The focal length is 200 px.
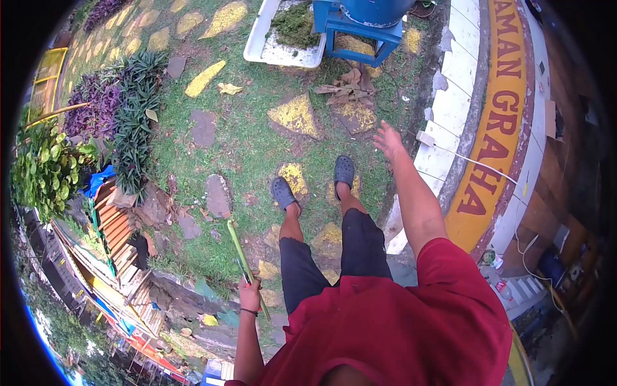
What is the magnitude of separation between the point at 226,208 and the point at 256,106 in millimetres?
750

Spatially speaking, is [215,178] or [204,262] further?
[204,262]

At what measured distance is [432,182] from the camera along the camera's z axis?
1.082m

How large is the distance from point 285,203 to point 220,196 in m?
0.521

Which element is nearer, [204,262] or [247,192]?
[247,192]

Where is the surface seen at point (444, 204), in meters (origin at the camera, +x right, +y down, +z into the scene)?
(0.903, 0.043, 1.117)

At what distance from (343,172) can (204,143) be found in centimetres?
94.9

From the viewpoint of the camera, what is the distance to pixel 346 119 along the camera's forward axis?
1.077 m

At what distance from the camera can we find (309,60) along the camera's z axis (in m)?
0.955

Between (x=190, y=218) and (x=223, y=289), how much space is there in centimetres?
75.7

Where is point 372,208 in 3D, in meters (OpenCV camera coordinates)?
(0.410, 0.069, 1.293)

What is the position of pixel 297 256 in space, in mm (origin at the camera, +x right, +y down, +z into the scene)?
(-53, 218, 715)

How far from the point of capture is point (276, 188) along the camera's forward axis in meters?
1.166

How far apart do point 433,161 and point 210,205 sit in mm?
1579

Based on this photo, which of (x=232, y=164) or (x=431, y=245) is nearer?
(x=431, y=245)

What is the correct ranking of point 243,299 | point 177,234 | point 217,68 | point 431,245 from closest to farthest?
point 431,245
point 243,299
point 217,68
point 177,234

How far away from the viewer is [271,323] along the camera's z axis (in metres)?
1.884

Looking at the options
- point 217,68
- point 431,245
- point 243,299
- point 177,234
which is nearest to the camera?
point 431,245

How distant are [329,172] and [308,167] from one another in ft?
0.444

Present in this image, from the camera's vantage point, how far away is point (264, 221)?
131.9cm

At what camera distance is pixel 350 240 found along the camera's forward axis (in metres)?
0.675

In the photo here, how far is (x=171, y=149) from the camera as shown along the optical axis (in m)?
1.165

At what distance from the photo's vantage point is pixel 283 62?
3.165ft
